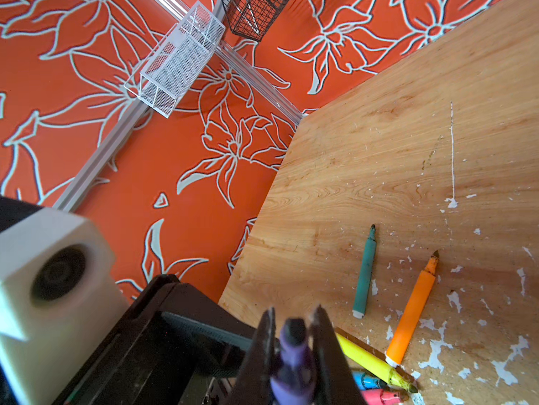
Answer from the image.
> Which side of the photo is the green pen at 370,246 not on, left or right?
left
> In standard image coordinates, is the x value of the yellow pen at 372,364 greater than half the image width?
yes
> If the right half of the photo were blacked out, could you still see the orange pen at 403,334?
no
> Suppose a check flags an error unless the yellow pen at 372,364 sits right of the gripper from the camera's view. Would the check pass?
yes
